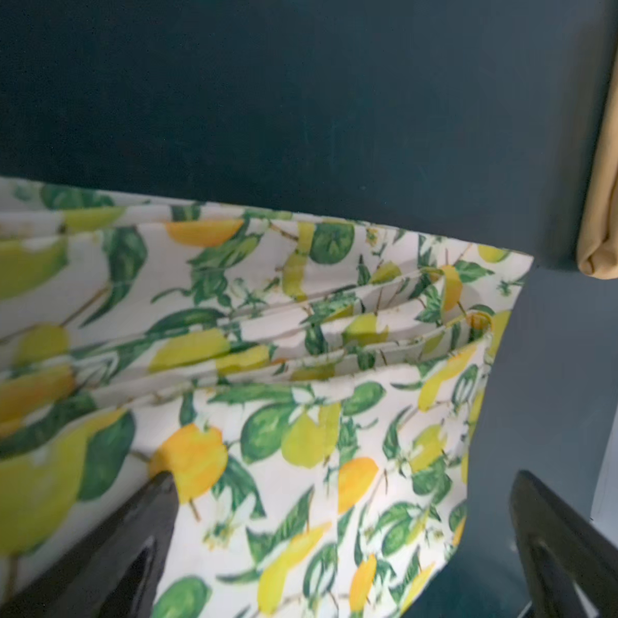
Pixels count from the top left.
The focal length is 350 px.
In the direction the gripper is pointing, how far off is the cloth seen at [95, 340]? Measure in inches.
About 0.4 inches, forward only.
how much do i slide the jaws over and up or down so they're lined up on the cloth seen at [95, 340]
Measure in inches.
Move the gripper 2.3 inches left and 1.7 inches up.
